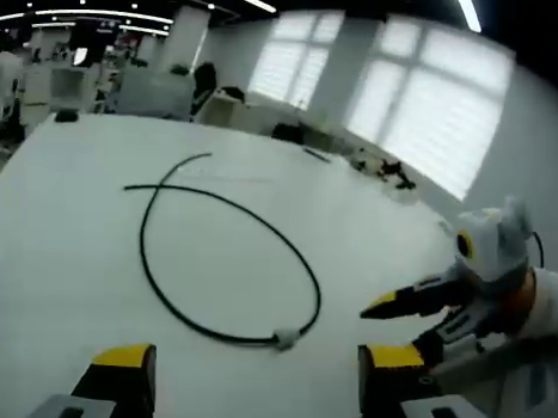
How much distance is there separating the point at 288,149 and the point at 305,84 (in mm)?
2445

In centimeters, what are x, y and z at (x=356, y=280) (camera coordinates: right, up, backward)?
(13.5, -11.9, -40.8)

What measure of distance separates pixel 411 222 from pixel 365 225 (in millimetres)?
333

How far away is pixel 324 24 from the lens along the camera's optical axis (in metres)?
2.572

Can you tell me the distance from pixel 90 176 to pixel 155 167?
5.46 inches

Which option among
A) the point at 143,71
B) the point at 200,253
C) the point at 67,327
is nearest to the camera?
the point at 67,327

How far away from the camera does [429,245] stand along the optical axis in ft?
2.386

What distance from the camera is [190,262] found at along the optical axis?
0.988ft

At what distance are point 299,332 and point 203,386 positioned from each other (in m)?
0.131

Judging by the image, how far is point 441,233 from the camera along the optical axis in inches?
36.32

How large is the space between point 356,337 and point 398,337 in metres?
0.088

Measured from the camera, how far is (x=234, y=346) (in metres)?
0.228

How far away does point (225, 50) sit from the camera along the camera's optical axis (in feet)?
13.483

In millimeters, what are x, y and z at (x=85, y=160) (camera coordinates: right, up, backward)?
(-379, 109, -391)

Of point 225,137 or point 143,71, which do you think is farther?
point 143,71

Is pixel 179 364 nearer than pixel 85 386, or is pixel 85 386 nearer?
pixel 85 386

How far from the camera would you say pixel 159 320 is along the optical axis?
0.710 feet

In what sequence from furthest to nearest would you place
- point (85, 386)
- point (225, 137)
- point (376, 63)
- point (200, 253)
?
point (376, 63)
point (225, 137)
point (200, 253)
point (85, 386)

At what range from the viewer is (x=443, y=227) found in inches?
40.85

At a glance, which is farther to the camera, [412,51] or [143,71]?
[412,51]

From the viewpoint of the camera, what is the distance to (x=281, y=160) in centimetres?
78.6

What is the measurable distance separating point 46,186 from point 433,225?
125.3 centimetres

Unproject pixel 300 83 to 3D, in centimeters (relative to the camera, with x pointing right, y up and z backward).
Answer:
(30.4, 163.2, -298.9)
